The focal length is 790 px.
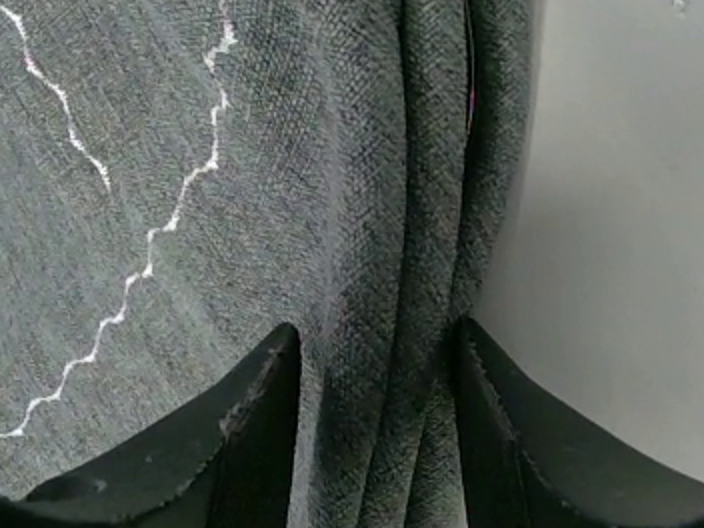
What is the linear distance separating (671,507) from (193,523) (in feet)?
0.135

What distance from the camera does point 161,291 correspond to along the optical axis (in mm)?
192

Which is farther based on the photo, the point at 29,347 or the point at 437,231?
the point at 29,347

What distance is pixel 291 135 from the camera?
0.449ft

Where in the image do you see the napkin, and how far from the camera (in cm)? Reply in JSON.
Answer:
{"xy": [131, 51], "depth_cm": 19.5}

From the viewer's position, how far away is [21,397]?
0.246 metres

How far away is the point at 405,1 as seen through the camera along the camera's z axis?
4.60 inches

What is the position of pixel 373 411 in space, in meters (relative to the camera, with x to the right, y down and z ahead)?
(0.004, 0.025, 0.137)

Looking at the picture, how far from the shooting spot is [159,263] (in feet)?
0.611

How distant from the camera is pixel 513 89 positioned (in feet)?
0.424

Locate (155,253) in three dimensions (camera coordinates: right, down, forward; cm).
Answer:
(-4.6, -0.3, 18.6)

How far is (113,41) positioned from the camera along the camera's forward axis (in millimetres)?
196

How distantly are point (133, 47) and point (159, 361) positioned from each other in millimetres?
79

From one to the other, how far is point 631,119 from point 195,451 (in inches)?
3.27

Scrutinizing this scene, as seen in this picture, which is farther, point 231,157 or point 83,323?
point 83,323

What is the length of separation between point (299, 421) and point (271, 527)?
0.044 metres

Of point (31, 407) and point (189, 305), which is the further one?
point (31, 407)

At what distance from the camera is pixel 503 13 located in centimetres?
12.5
